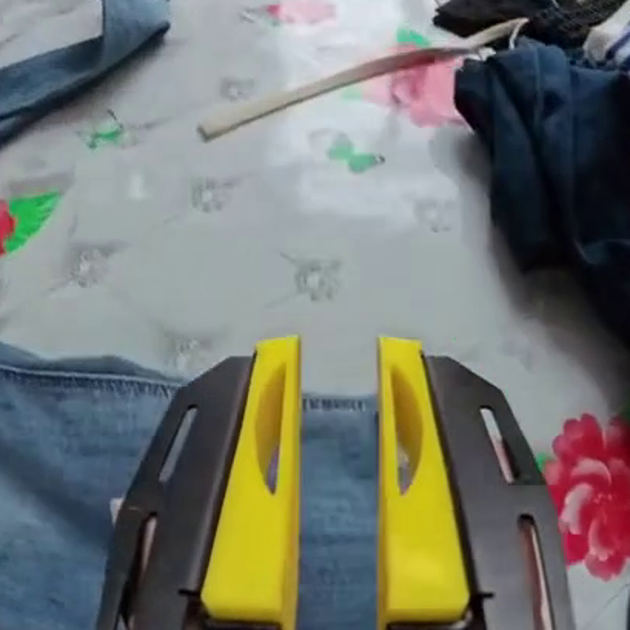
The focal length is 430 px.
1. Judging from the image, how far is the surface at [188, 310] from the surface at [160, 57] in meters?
0.333 metres
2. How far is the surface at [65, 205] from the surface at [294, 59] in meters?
0.294 metres
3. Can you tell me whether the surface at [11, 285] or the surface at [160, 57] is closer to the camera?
The surface at [11, 285]
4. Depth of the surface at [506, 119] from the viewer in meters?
0.343 metres
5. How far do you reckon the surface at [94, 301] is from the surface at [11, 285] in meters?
0.095 metres
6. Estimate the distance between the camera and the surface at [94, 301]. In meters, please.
0.339 metres
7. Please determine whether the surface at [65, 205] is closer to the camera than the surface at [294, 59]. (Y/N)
Y
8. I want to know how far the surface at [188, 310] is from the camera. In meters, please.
0.338 metres
